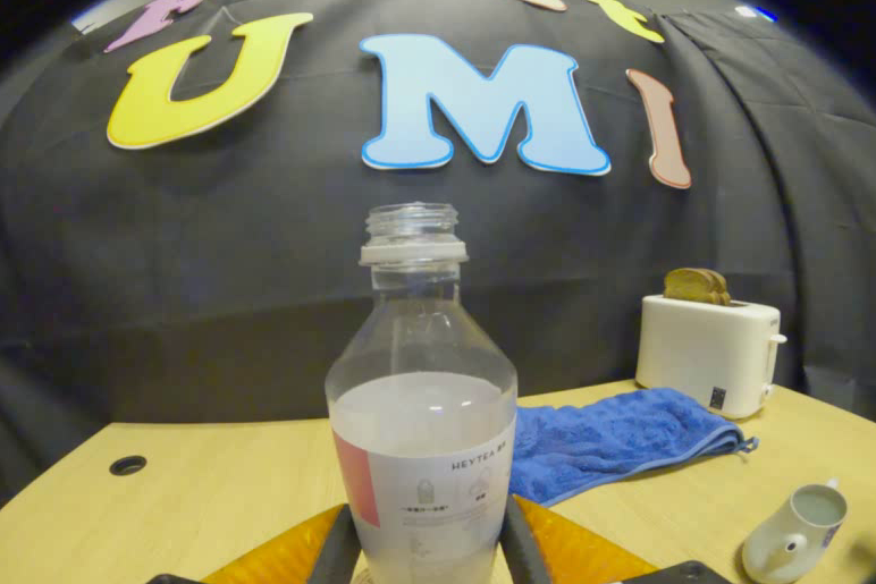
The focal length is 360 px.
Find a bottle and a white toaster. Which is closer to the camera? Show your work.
Bottle: at (423, 378), depth ≈ 9.5 cm
White toaster: at (706, 344), depth ≈ 38.9 cm
Depths: 9.5 < 38.9
Closer to the camera: bottle
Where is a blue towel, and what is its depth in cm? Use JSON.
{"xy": [646, 429], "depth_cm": 34.4}
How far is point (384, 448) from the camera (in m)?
0.09
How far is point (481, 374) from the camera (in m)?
0.10
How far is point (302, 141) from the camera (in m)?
0.38
